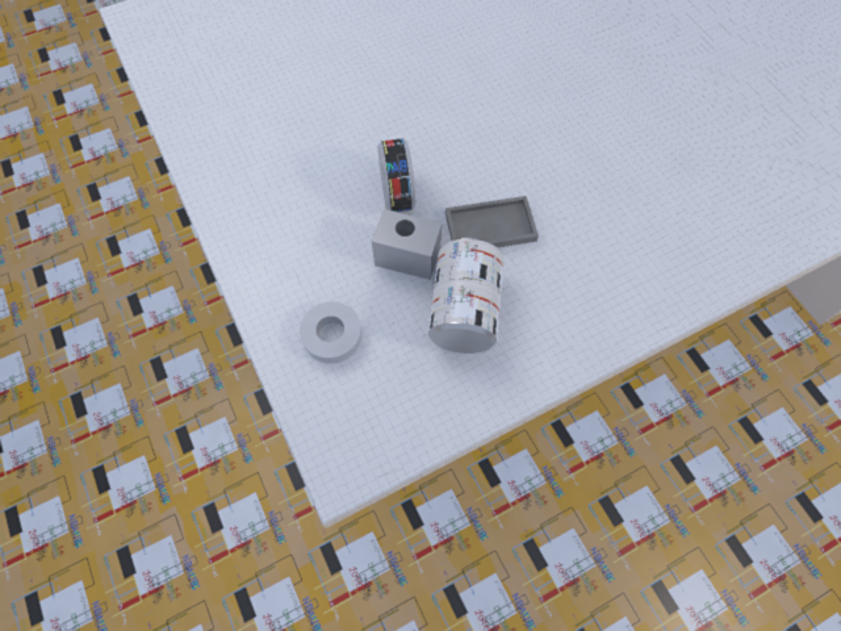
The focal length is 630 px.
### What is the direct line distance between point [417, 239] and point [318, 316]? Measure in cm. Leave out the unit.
14

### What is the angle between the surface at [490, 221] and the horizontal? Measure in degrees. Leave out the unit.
0

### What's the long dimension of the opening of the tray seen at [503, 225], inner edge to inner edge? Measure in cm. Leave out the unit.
9

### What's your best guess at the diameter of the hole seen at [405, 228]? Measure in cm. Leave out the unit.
2

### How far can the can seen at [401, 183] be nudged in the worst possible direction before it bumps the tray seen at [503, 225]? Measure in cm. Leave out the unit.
4

